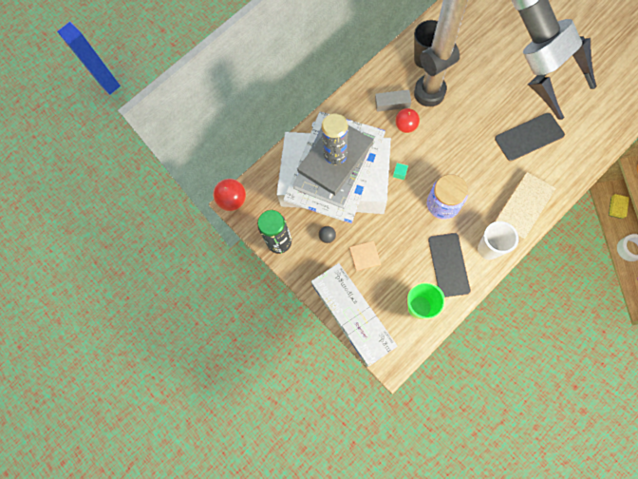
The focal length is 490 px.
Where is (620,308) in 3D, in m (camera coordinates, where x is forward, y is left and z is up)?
(2.027, -1.219, -0.279)

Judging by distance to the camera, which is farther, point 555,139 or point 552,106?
point 555,139

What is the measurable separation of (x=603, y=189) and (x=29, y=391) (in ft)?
8.482

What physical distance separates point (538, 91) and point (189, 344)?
168.5 cm

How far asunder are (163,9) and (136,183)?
38.73 inches

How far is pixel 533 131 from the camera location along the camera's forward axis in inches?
49.05

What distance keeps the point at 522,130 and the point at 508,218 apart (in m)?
0.254

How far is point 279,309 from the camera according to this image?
2091 mm

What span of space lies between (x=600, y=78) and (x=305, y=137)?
0.782 metres

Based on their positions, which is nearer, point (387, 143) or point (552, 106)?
point (552, 106)

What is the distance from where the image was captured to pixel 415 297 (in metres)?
1.145

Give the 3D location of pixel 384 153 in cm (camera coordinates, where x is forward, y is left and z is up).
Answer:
(117.0, -15.5, 20.3)

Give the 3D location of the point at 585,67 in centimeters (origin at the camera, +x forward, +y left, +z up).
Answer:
(83.8, -44.6, 28.9)

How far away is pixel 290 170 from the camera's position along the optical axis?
1.169 metres

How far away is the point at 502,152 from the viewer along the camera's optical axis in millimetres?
1240

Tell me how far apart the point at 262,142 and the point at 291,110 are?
0.147 m

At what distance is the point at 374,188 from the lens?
114.6 centimetres

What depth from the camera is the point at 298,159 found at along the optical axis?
117.7cm

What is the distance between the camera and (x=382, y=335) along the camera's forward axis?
1.062m

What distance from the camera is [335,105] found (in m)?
1.305
